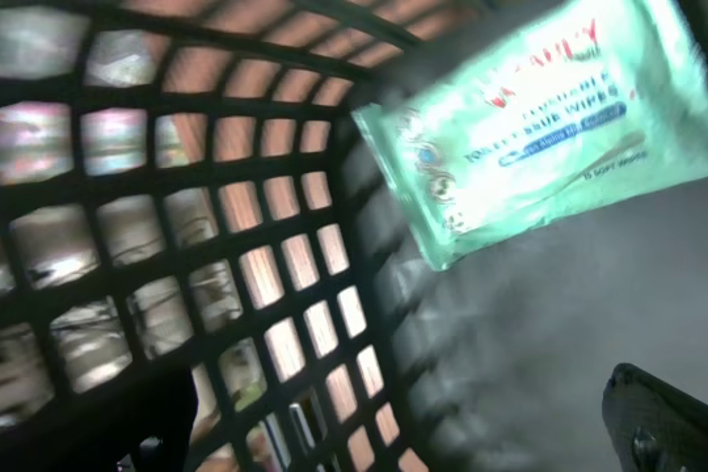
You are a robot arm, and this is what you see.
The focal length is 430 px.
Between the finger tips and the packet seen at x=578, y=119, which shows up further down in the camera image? the finger tips
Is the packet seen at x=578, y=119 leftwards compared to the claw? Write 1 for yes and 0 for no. 0
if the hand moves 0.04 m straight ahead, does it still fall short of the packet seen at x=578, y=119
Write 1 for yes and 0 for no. 1
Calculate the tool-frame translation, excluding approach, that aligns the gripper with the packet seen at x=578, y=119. right by 0.069 m, up by 0.041 m
